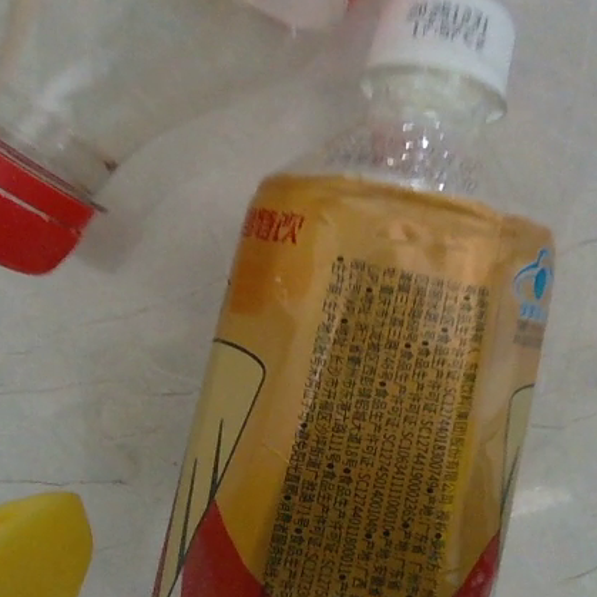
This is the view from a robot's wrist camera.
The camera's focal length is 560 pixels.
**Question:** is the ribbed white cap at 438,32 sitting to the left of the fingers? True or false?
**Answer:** False

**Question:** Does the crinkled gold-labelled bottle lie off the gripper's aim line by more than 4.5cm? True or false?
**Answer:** False

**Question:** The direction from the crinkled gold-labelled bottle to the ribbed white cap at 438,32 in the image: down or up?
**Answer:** Up

